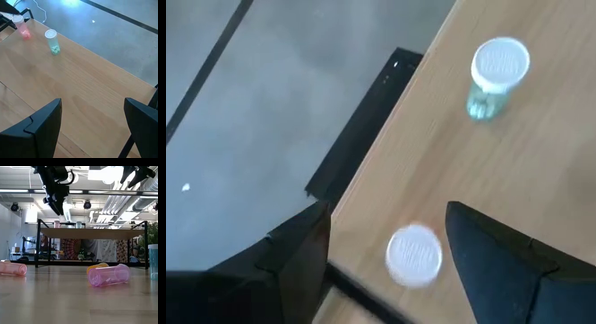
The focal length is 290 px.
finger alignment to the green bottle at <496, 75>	0.052 m right and 0.048 m up
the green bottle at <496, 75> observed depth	0.139 m
